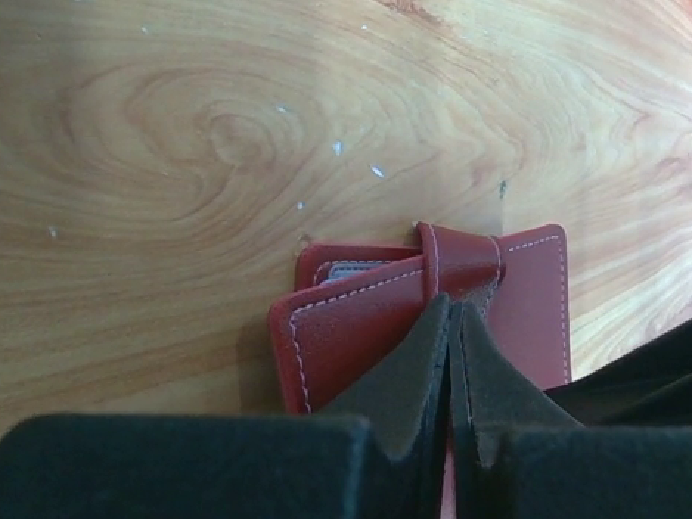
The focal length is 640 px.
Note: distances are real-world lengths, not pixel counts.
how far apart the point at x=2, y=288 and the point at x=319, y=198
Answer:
~61 mm
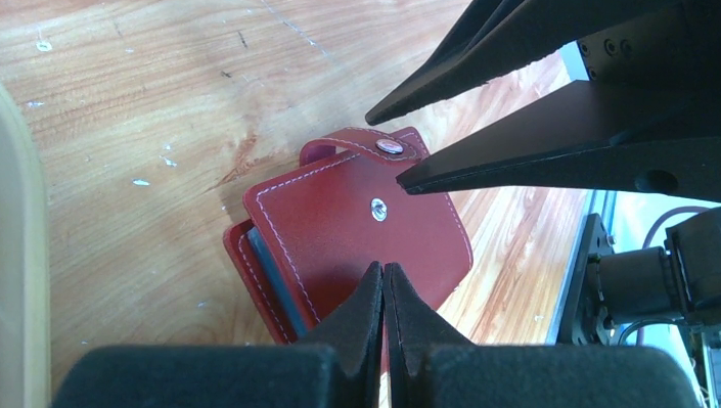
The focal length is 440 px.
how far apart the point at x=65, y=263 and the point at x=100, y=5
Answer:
~74 mm
